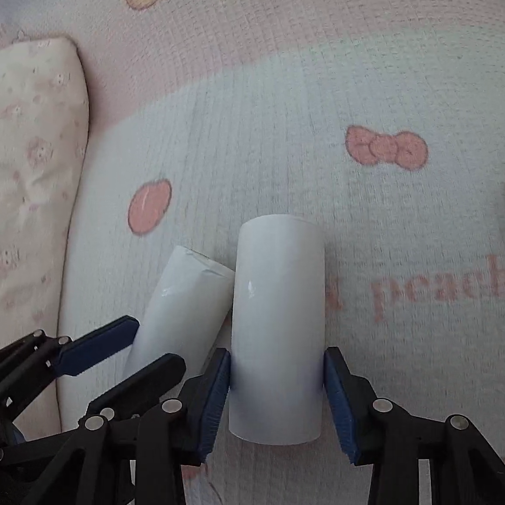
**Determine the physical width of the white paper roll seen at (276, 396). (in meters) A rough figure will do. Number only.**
0.04

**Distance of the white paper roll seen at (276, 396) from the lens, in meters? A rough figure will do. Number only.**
0.10

